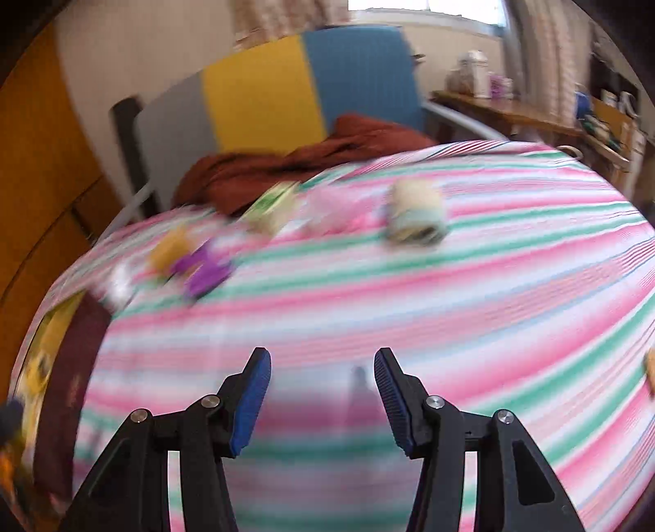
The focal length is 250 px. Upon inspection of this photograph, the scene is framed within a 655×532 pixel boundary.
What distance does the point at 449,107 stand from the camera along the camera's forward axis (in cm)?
79.5

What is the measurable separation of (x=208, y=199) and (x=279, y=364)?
0.294m

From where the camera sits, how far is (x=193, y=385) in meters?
0.164

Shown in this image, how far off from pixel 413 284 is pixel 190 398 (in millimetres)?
195

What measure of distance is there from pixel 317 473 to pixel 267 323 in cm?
11.7

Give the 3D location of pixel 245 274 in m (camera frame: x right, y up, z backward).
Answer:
(-0.075, 0.012, -0.239)

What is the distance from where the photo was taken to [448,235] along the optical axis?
22.1 cm

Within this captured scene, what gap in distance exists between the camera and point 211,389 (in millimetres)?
159

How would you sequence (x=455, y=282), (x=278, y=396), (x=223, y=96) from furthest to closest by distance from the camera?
1. (x=223, y=96)
2. (x=455, y=282)
3. (x=278, y=396)

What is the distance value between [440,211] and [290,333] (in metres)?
0.166

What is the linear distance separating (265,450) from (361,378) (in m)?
0.075

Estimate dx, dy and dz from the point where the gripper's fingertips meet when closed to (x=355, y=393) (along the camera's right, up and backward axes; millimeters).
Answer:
(20, -29, -14)

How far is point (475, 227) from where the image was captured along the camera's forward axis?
0.221m

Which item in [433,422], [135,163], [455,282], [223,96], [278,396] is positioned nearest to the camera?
[433,422]

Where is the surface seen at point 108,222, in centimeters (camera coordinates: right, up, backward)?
(-120.9, 36.5, -101.5)

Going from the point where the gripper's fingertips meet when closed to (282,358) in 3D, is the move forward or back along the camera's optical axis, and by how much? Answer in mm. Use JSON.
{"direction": "forward", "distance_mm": 40}

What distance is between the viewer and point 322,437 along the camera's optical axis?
12.7 centimetres

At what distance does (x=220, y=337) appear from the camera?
19.1cm

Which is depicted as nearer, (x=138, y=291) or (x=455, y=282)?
(x=455, y=282)

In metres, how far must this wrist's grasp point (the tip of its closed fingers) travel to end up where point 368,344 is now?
0.047

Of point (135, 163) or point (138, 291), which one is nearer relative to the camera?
point (138, 291)

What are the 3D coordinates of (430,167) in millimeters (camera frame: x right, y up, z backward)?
(162, 175, -318)

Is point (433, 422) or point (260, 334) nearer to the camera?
point (433, 422)

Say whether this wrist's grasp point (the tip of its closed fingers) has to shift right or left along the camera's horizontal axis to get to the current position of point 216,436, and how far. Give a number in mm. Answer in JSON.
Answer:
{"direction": "left", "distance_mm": 34}

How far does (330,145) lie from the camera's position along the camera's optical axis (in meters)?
0.331

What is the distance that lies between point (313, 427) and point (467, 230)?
22.6 cm

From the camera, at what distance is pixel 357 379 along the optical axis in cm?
14.9
